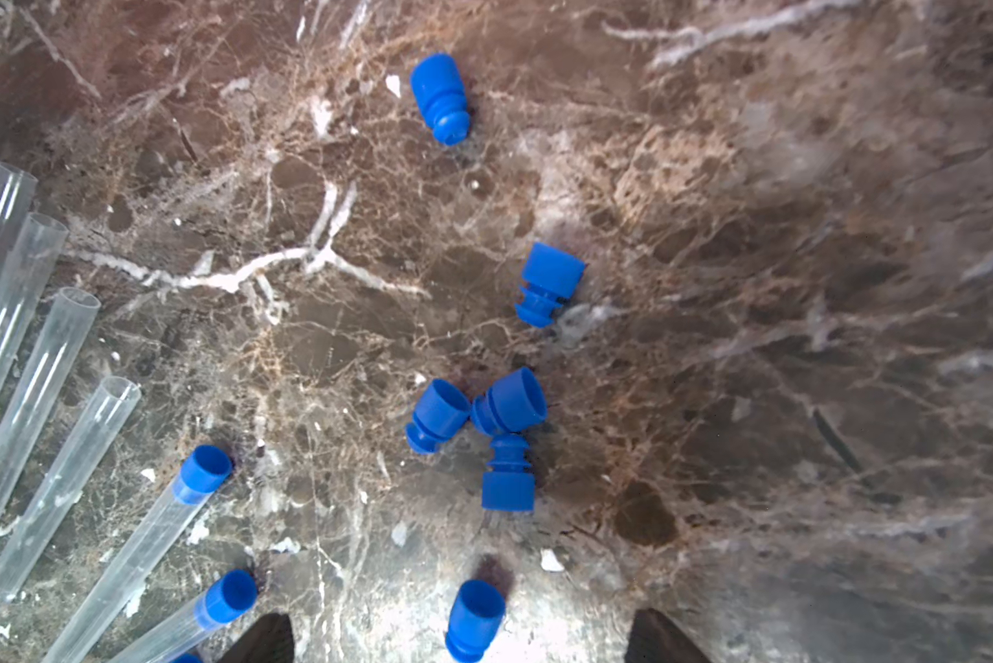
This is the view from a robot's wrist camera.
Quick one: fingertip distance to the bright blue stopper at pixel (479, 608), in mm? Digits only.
35
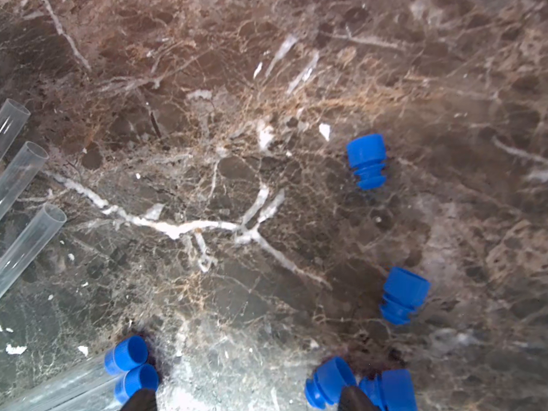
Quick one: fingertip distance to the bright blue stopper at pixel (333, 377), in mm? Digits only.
50
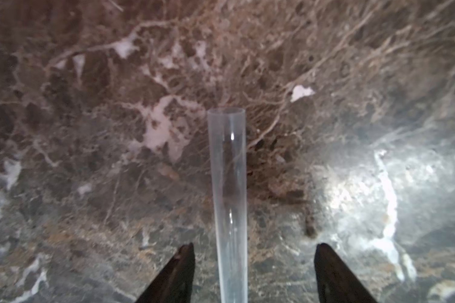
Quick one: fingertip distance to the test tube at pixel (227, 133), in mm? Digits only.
54
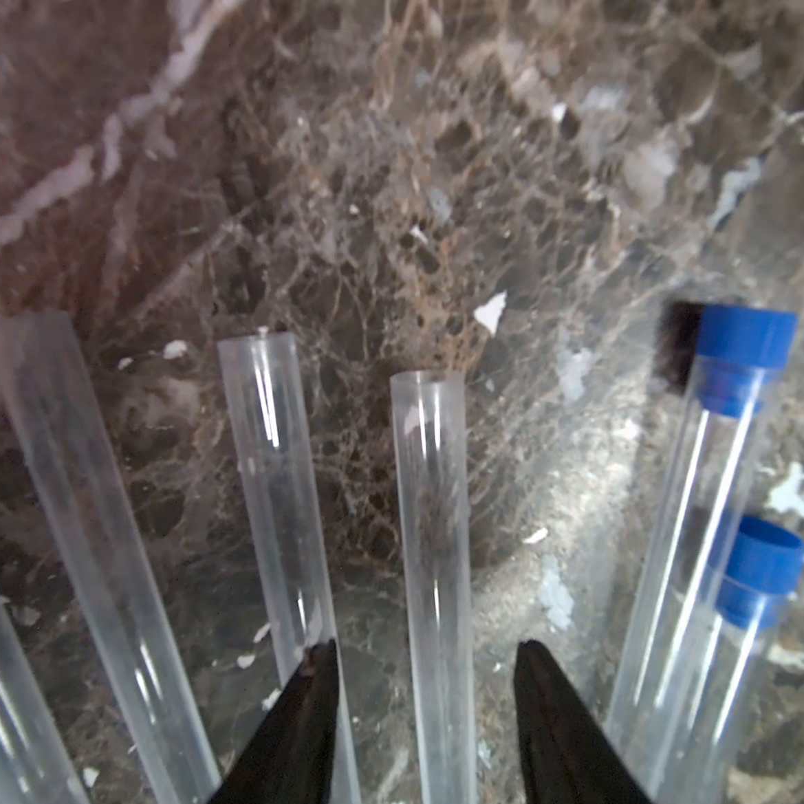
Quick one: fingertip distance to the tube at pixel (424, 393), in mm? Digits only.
53
